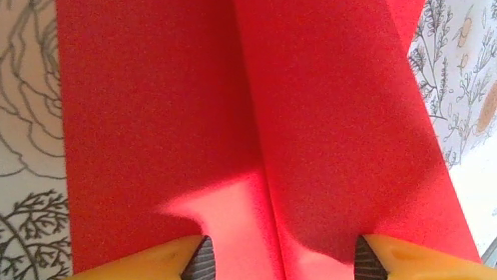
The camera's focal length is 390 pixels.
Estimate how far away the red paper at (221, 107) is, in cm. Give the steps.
Real size ≈ 6.9 cm
Endpoints: (64, 117), (419, 95)
Apparent size = √((419 - 64)² + (117 - 95)²) = 356 px
Depth = focal length · real size / apparent size = 390 · 6.9 / 356 = 7.6 cm
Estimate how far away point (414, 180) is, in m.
0.090
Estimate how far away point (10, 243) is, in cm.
6.1
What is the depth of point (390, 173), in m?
0.089
